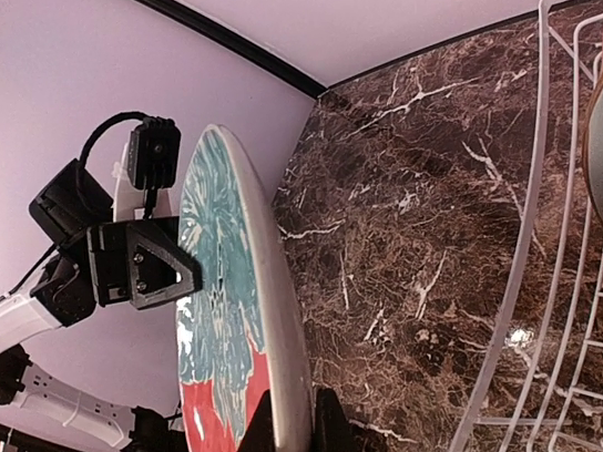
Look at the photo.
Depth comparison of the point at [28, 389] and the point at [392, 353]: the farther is the point at [28, 389].
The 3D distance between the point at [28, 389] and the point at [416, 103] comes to 26.6 inches.
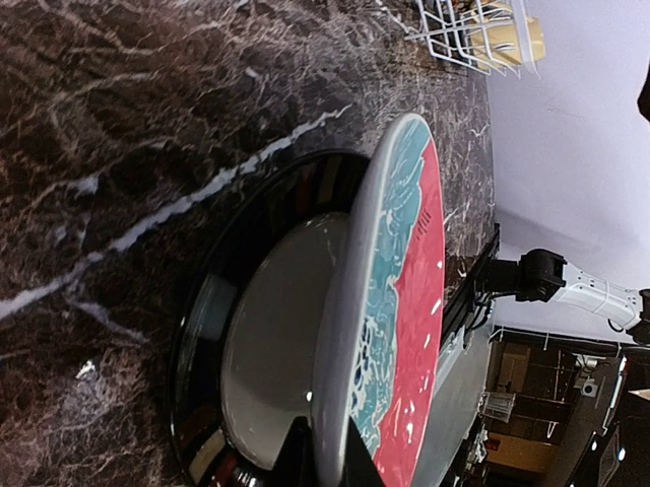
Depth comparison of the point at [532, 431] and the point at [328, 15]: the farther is the point at [532, 431].
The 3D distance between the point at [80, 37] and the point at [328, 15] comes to 6.3 inches.
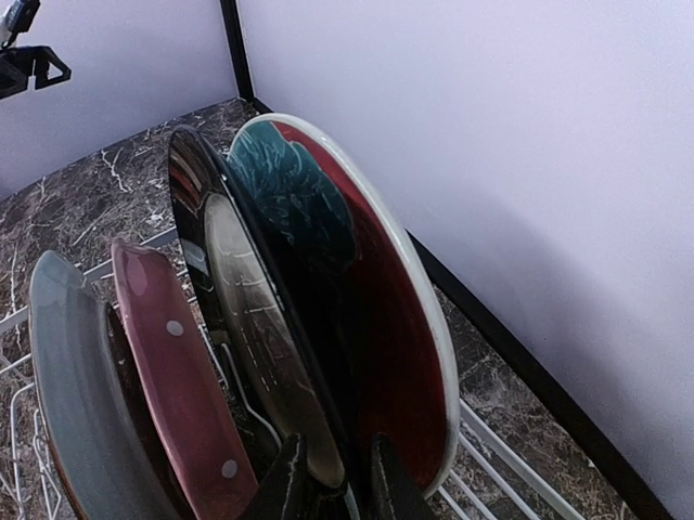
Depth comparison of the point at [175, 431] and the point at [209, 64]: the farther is the point at [209, 64].
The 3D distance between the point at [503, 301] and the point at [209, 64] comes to 31.9 inches.
